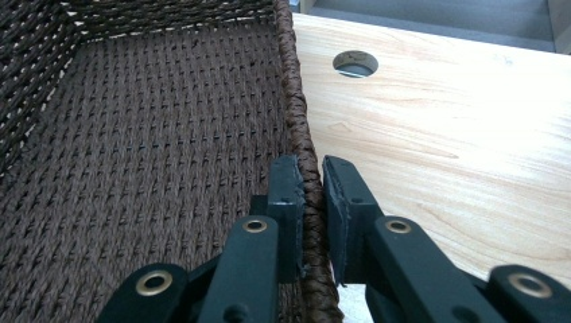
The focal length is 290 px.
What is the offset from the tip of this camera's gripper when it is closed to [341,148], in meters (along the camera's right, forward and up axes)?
(0.041, 0.145, 0.018)

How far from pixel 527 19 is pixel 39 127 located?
1842mm

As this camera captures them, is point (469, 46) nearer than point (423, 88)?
No

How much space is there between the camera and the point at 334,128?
27.0 cm

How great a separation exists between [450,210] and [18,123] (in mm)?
367

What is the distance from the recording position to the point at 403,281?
5.4 centimetres

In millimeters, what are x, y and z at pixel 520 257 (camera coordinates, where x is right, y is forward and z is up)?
(158, 195, -65)

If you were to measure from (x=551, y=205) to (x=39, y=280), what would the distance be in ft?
1.18

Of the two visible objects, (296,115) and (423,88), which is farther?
(423,88)

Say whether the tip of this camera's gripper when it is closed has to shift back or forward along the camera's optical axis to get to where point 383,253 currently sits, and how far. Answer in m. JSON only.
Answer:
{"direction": "back", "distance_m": 0.049}

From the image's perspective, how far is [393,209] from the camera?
220mm

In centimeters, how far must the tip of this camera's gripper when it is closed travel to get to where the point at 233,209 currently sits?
11.0

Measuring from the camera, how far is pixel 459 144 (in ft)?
0.83

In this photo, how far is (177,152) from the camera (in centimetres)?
24.3

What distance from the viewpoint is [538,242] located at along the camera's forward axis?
0.655 ft

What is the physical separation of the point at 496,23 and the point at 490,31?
0.08m

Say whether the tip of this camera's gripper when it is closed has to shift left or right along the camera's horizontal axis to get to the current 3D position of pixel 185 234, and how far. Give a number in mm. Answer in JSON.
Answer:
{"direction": "left", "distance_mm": 77}

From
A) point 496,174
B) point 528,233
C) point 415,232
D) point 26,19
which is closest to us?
point 415,232

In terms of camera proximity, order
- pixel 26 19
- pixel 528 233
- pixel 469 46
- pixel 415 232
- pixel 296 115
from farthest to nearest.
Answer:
pixel 469 46
pixel 26 19
pixel 528 233
pixel 296 115
pixel 415 232

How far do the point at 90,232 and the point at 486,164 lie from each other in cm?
30.9

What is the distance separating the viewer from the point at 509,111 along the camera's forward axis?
0.890 ft

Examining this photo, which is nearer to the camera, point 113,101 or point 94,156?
point 94,156

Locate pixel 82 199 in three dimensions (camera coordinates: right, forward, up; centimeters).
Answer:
(-15.5, 22.4, -3.0)

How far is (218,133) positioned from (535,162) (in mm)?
263

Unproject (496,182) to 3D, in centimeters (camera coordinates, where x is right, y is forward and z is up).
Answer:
(16.7, 22.9, -1.7)

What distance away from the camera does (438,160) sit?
244mm

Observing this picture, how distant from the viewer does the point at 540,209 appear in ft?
0.70
